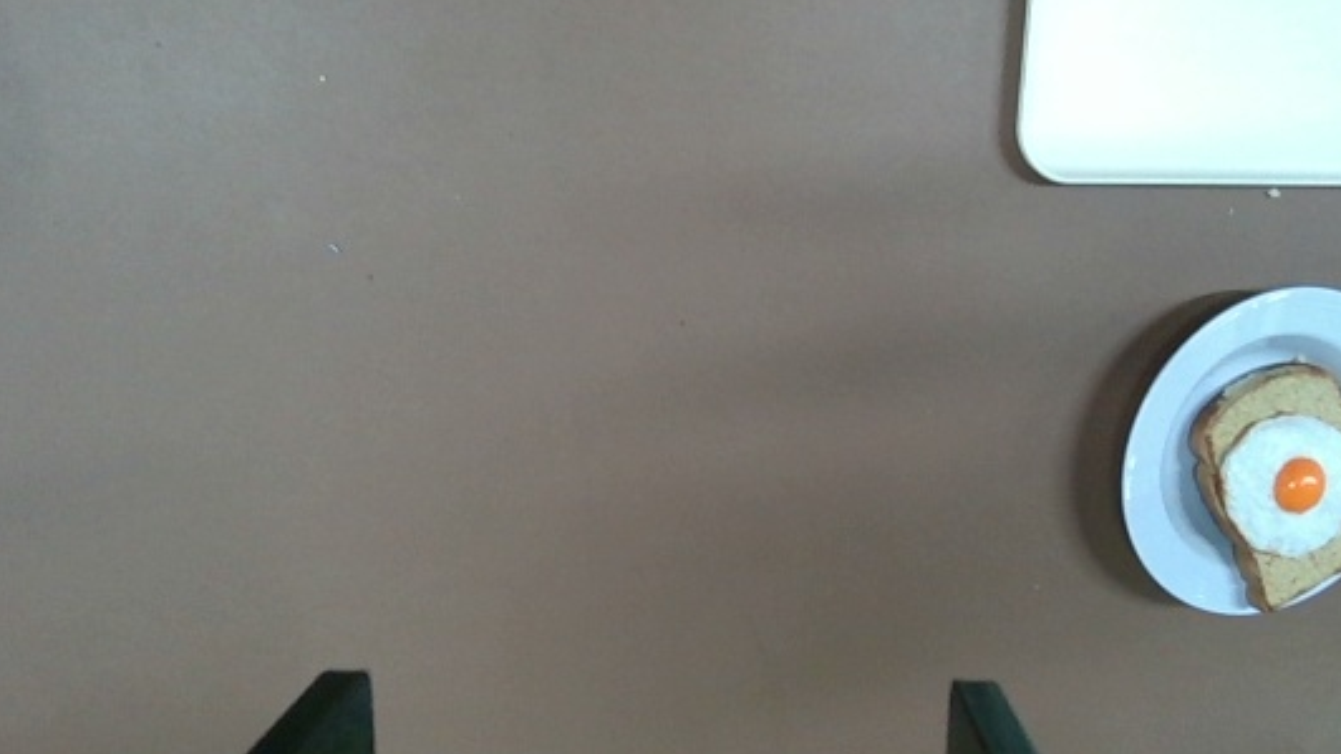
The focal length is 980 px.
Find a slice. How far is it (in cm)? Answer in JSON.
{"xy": [1306, 505], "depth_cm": 61.2}
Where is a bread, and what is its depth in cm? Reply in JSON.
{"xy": [1296, 389], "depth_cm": 61.4}
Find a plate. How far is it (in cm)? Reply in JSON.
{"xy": [1317, 326], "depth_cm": 60.2}
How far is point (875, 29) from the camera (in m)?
0.538
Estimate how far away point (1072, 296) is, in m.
0.600
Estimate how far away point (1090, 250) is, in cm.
59.6
